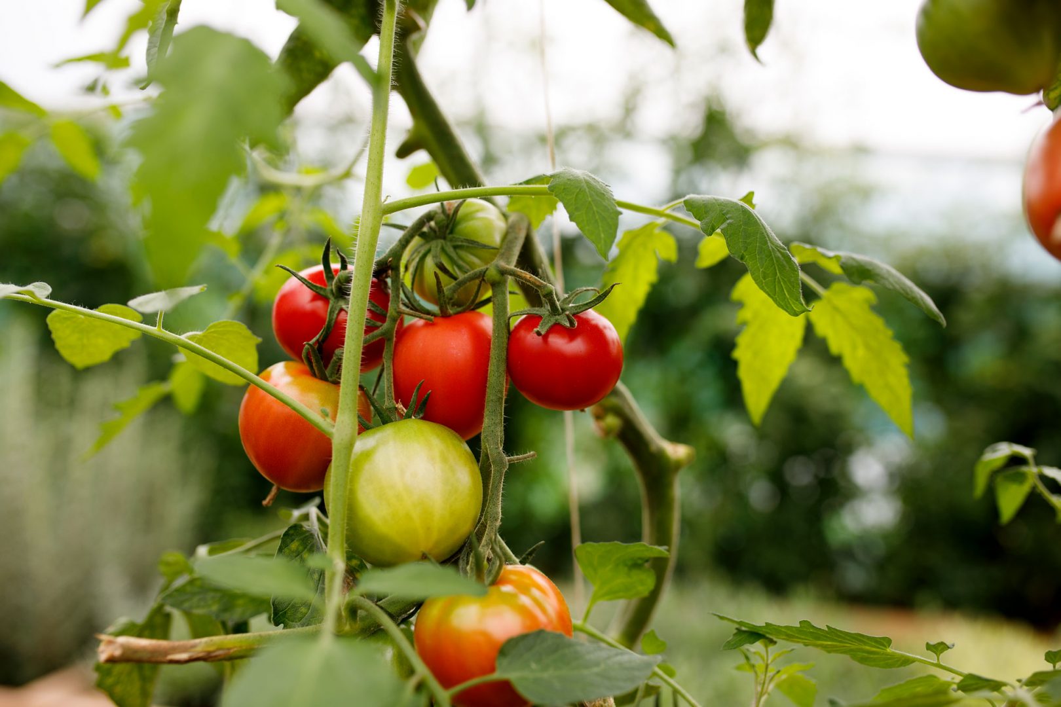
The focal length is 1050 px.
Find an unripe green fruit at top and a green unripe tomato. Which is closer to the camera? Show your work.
Unripe green fruit at top: at (468, 256), depth ≈ 48.5 cm
Green unripe tomato: at (410, 493), depth ≈ 38.4 cm
Comparison: 38.4 < 48.5
Answer: green unripe tomato
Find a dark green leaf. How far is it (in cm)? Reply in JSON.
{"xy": [868, 275], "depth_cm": 50.7}
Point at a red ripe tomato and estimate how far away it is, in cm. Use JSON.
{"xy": [289, 429], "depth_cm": 44.2}
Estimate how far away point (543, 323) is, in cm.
43.6
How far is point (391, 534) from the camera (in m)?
0.385
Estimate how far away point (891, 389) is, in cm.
56.2
